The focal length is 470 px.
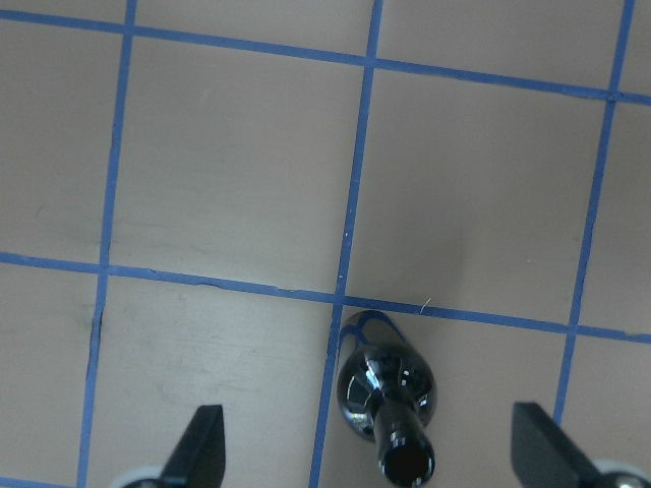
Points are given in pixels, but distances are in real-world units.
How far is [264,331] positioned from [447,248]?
0.21m

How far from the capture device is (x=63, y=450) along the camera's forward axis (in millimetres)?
498

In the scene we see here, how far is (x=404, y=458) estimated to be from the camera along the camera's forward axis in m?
0.25

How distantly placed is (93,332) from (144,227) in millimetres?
124

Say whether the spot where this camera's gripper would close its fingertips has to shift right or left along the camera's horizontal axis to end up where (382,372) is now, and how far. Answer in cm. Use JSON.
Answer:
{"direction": "right", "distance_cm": 2.5}

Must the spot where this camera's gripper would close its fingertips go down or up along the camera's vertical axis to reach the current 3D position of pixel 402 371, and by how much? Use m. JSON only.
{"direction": "down", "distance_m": 0.031}

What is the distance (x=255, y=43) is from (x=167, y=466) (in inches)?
17.51

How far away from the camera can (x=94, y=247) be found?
487 millimetres

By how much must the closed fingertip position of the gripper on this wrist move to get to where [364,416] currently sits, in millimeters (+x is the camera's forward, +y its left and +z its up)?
(162, -12, -60)

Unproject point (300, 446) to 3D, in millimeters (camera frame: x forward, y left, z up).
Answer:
(497, 31, -216)

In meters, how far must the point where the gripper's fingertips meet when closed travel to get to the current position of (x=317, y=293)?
0.33

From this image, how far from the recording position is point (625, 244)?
48.6cm

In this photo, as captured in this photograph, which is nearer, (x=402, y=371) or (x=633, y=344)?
(x=402, y=371)

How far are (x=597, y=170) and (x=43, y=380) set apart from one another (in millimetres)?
618

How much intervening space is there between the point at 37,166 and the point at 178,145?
14.8cm

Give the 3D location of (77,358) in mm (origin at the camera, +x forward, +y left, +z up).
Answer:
(493, 264, -121)

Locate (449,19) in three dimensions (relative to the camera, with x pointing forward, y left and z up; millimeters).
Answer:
(474, -120, 226)

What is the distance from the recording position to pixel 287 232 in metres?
0.49

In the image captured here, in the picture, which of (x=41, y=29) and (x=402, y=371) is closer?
(x=402, y=371)

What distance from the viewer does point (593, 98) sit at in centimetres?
47.8

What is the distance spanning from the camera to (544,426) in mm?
128

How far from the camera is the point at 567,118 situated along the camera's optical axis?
1.573 ft

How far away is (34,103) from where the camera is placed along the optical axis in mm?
479

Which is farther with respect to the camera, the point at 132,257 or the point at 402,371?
the point at 132,257

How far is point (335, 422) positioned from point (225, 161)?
29.6cm
